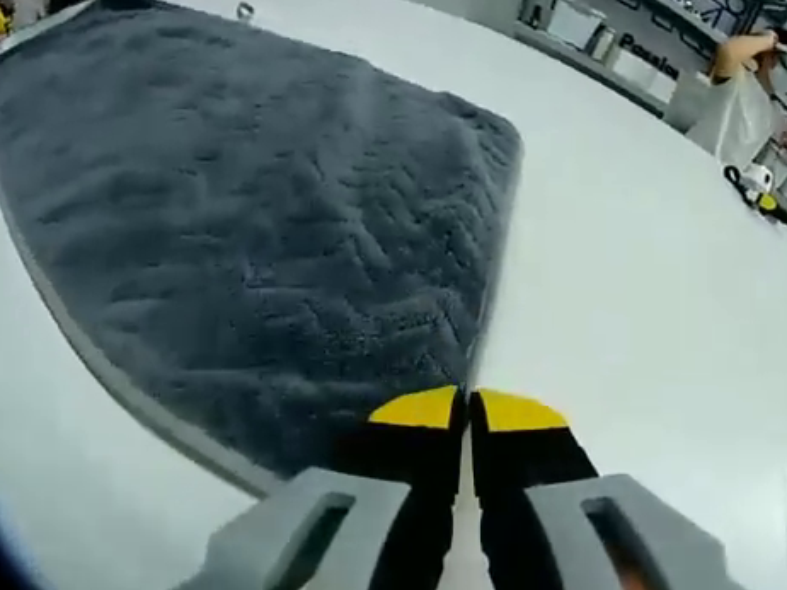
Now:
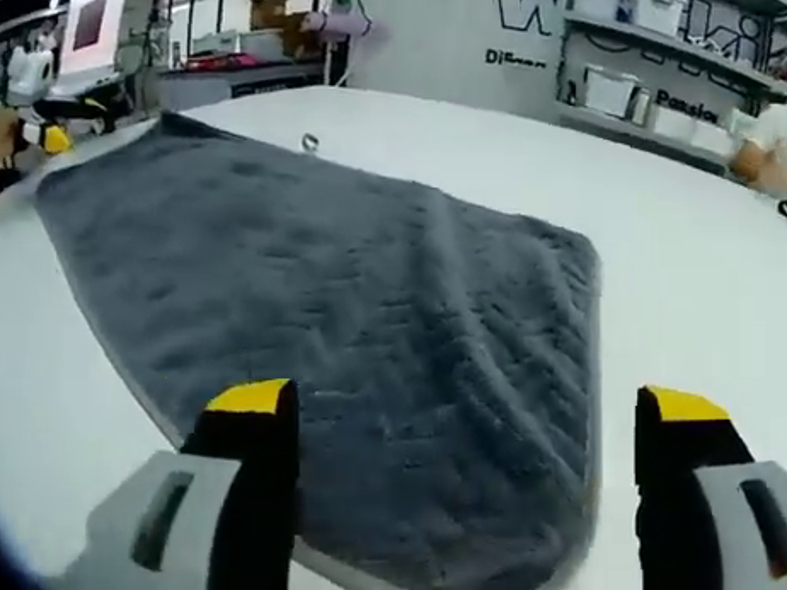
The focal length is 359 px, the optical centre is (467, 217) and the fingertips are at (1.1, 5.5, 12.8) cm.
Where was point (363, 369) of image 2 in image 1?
[240, 215]
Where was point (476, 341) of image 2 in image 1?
[368, 196]
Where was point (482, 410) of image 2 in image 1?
[360, 264]
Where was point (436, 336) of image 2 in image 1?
[326, 188]
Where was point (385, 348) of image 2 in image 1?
[268, 197]
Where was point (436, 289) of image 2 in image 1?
[337, 145]
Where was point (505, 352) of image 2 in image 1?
[404, 211]
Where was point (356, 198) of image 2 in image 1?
[278, 62]
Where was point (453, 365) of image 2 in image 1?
[341, 221]
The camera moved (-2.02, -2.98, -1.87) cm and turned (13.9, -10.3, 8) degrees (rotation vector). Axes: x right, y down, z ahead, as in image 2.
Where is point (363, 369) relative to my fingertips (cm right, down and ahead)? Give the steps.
In image 1: (240, 215)
Lens distortion: too large to triangulate
Depth by eye ≈ 16.5 cm
Right of the camera ≈ -5.3 cm
Down from the camera ≈ 7.7 cm
Offset = (right, down, depth) − fingertips = (-5.3, 7.7, 16.5) − (1.1, 5.5, 12.8) = (-6.4, 2.2, 3.7) cm
Between the fingers? no
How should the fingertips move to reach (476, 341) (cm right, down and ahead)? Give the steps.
In image 1: (368, 196)
Lens distortion: too large to triangulate
Depth by eye ≈ 18.3 cm
Right of the camera ≈ 0.4 cm
Down from the camera ≈ 6.6 cm
Offset = (right, down, depth) − fingertips = (0.4, 6.6, 18.3) − (1.1, 5.5, 12.8) = (-0.7, 1.1, 5.5) cm
Between the fingers? no
